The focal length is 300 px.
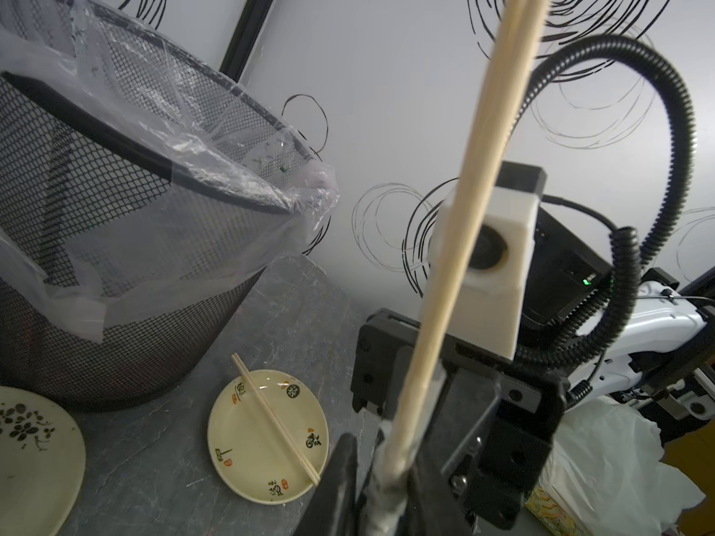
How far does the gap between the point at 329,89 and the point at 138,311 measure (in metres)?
0.593

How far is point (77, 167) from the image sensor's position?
16.5 centimetres

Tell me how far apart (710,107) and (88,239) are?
0.843 meters

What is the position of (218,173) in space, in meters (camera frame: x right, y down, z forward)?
(-0.079, -0.050, 0.178)

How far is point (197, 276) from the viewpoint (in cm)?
22.2

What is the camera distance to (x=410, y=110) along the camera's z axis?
617 mm

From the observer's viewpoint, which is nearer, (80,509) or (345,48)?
(80,509)

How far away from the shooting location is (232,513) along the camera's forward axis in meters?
0.306

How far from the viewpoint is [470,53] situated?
558 mm

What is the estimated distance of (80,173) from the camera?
166 mm

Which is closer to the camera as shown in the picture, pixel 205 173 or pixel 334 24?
pixel 205 173

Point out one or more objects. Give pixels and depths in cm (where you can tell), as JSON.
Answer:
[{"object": "floral plate", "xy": [12, 445]}, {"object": "sticks", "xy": [463, 208]}, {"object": "cream plate", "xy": [231, 445], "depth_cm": 34.4}]

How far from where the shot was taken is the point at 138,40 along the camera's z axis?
0.290 m

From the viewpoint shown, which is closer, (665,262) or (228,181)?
(228,181)

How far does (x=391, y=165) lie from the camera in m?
0.658

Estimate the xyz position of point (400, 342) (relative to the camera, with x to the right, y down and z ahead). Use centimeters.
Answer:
(2.2, 3.5, 14.7)

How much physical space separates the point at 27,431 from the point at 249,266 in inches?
8.93

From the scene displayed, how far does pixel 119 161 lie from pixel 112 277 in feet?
0.237
